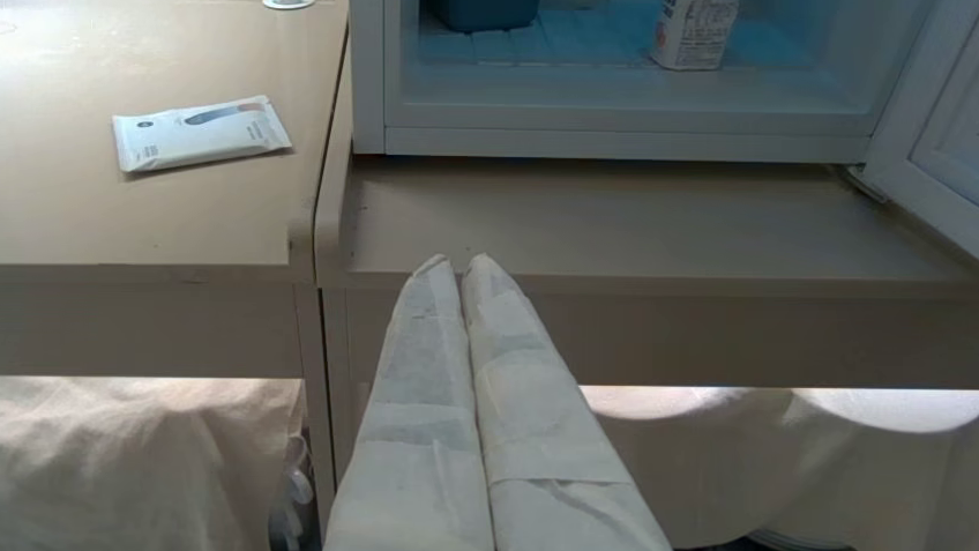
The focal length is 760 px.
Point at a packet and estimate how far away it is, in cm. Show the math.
Position in the image: (180, 138)
Endpoints: (116, 146), (281, 122)
Size in pixels = √((281 − 116)² + (146 − 122)²) = 167 px
Actual size ≈ 12.2 cm
Depth = focal length × actual size ÷ size in pixels = 760 × 12.2 ÷ 167 = 55.5 cm
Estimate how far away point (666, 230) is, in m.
0.486
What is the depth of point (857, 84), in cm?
50.7
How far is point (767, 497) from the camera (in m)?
0.747
